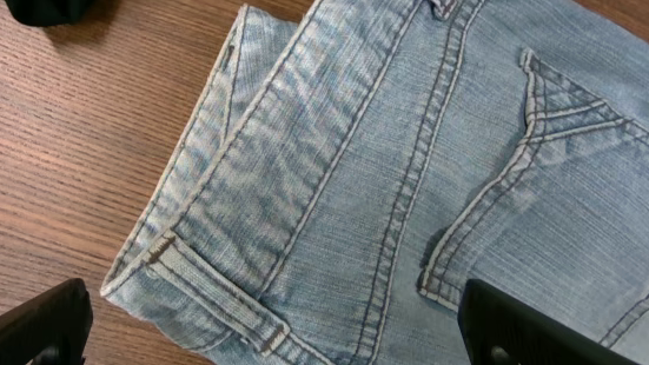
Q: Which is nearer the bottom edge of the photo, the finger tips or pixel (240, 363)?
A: Pixel (240, 363)
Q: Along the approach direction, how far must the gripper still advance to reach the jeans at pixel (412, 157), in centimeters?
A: 9.8 centimeters
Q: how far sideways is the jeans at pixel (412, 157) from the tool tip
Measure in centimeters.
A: Right by 6.6 centimeters
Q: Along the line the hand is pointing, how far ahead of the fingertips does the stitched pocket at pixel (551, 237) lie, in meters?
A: 0.089 meters
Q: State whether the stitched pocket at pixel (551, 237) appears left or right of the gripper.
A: Right
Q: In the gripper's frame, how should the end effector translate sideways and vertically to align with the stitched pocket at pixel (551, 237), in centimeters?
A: Right by 14.2 centimeters, down by 4.9 centimeters
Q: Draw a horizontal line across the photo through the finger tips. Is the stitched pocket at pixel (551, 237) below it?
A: No
